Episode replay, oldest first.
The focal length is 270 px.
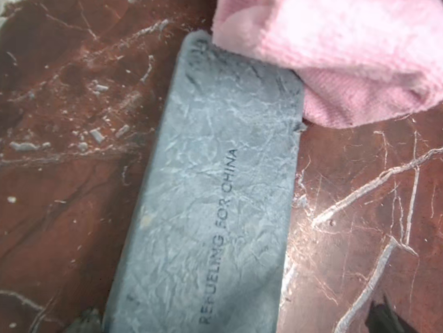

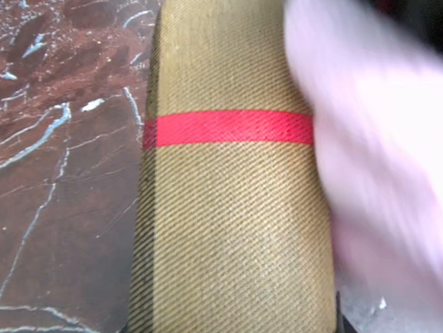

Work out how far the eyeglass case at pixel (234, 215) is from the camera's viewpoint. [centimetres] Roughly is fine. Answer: Roughly 7 centimeters from the viewpoint.
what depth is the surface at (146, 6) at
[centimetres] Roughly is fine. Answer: Estimated at 17 centimeters.
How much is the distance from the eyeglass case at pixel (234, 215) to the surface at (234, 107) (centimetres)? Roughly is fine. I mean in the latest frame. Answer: Best guess: 3 centimeters.
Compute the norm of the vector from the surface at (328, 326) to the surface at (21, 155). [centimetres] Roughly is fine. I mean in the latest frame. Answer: Estimated: 15 centimeters.
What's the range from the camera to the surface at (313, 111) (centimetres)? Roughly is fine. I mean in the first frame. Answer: Depth: 14 centimeters.
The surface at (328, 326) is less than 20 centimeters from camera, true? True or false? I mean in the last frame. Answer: true
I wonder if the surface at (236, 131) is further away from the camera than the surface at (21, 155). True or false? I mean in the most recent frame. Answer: false
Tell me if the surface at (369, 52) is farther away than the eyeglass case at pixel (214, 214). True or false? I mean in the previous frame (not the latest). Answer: false
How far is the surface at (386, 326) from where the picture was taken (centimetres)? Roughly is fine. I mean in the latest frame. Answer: Its depth is about 10 centimeters.
